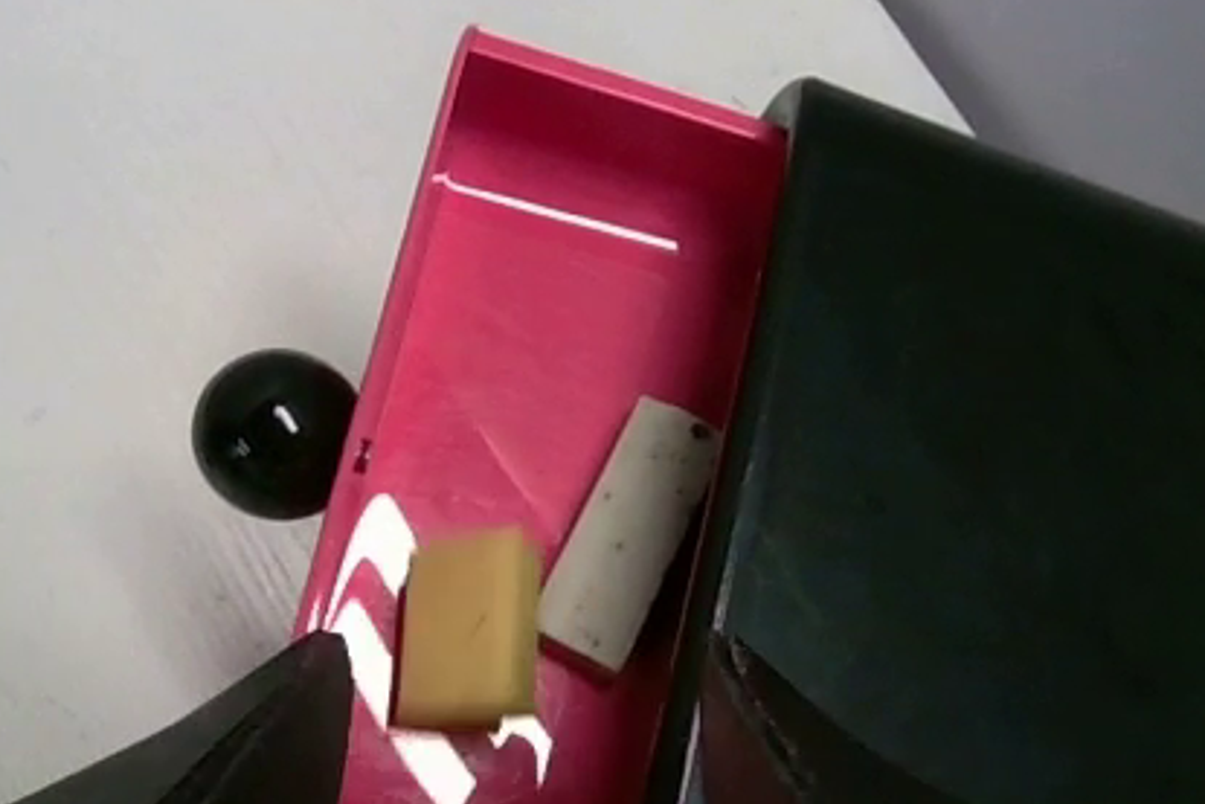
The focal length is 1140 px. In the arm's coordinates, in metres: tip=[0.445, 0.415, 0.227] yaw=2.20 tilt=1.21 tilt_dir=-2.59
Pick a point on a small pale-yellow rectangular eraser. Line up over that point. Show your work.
Small pale-yellow rectangular eraser: pixel (468, 602)
Going straight down, the gripper lands at: (471, 717)
Offset right in the picture ≈ 0.000 m
Offset up in the picture ≈ 0.020 m
Picture right, in the arm's axes = (cos(yaw), sin(yaw)) = (cos(2.20), sin(2.20)) = (-0.589, 0.808)
Picture up, in the arm's axes = (-sin(yaw), cos(yaw)) = (-0.808, -0.589)
Move = offset right × picture right + offset up × picture up = 0.000 × (-0.589, 0.808) + 0.020 × (-0.808, -0.589) = (-0.016, -0.012) m
Goal = tip + move = (0.445, 0.415) + (-0.016, -0.012) = (0.429, 0.403) m
Distance to move = √((-0.016)² + (-0.012)²) = 0.02000 m
Lined up to begin with (within 0.02 m)? 0.02000 ≥ 0.02, so no
